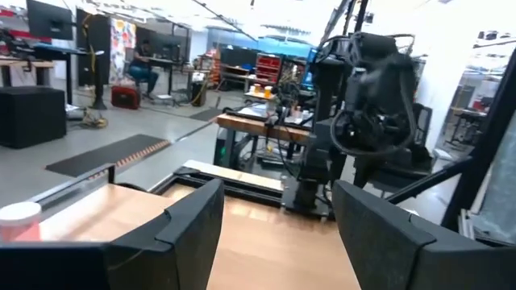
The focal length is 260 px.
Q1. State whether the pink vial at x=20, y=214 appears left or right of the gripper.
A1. left

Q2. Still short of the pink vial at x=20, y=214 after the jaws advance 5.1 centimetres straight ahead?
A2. Yes

